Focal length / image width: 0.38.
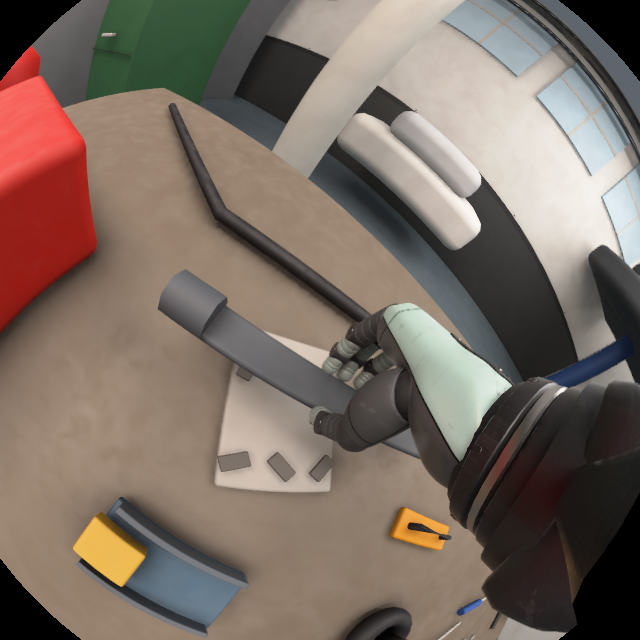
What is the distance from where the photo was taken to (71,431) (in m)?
0.12

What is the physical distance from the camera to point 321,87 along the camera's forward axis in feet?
2.85

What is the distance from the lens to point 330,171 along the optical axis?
8.376 ft

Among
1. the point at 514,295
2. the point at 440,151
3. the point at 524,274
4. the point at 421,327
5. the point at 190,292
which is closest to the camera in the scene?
the point at 421,327

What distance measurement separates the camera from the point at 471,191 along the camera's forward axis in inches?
61.35

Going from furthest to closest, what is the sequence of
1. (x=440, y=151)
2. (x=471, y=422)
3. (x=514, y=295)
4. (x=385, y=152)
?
(x=514, y=295) → (x=385, y=152) → (x=440, y=151) → (x=471, y=422)

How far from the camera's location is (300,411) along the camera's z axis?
25.5cm

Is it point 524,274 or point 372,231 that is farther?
point 524,274

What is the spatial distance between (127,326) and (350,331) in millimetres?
228

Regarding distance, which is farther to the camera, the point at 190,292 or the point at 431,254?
the point at 431,254

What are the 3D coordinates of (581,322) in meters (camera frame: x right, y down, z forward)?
(4.294, 0.041, 2.255)

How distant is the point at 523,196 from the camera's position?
198.8cm

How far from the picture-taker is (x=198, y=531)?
0.14 metres

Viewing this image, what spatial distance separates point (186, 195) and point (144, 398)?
0.31 meters

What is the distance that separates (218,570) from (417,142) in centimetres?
234.5

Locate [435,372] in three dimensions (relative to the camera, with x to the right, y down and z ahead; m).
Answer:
(0.041, 0.019, 0.078)

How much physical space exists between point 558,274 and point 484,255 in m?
1.28

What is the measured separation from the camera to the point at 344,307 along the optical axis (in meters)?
0.35

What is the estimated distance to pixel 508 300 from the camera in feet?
9.50

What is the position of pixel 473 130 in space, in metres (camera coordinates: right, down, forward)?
(1.861, -2.297, 1.840)

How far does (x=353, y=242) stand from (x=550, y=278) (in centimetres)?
378.9

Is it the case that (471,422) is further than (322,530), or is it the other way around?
(322,530)

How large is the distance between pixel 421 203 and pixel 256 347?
214.7 centimetres
